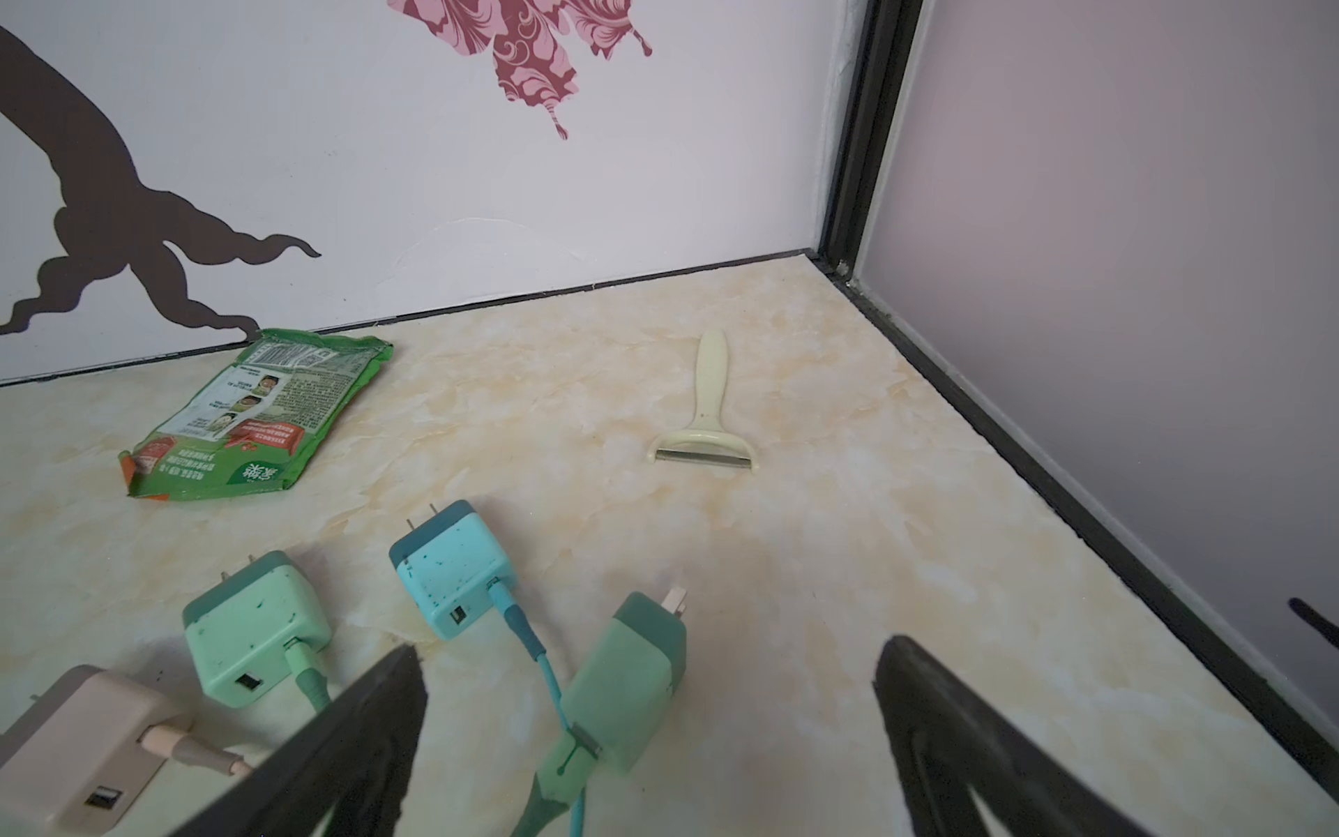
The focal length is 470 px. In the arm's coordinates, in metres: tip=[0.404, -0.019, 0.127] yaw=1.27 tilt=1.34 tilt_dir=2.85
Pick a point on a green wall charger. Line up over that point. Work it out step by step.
Green wall charger: at (630, 681)
Spot straight below the gripper: (665, 808)
Error right in the image ≈ -0.010 m
Error up in the image ≈ 0.025 m
Image right, in the arm's axes = (cos(yaw), sin(yaw)) = (cos(1.27), sin(1.27)) = (0.296, 0.955)
Image up, in the arm's axes = (-sin(yaw), cos(yaw)) = (-0.955, 0.296)
Move = error right × image right + error up × image up = -0.010 × (0.296, 0.955) + 0.025 × (-0.955, 0.296) = (-0.027, -0.002) m
New position = tip + move = (0.404, -0.019) + (-0.027, -0.002) = (0.377, -0.021) m
Length of the move = √((-0.027)² + (-0.002)²) = 0.027 m
Already lined up (within 0.02 m)? 0.027 ≥ 0.02, so no
